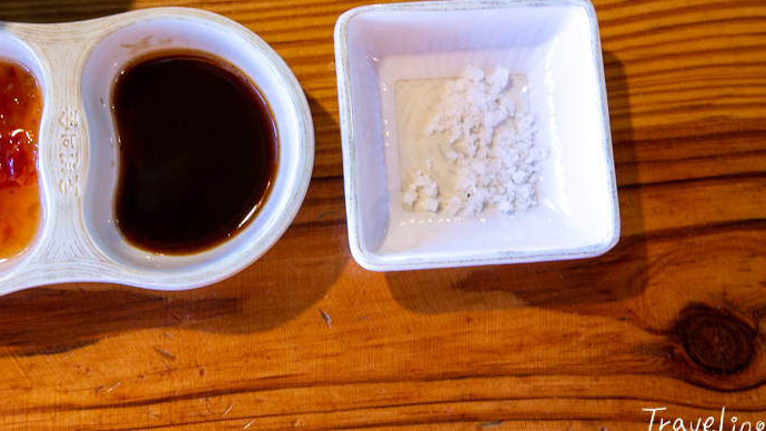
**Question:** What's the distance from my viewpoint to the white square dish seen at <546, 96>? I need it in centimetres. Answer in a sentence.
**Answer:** The camera sees the white square dish seen at <546, 96> at a depth of 25.1 cm.

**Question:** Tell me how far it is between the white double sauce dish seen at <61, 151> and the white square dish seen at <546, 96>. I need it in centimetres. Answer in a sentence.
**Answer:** A straight line from the white double sauce dish seen at <61, 151> to the white square dish seen at <546, 96> would be 14.6 cm long.

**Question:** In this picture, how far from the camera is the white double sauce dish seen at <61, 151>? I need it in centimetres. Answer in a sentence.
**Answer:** From the lens, the white double sauce dish seen at <61, 151> is about 22.4 cm away.

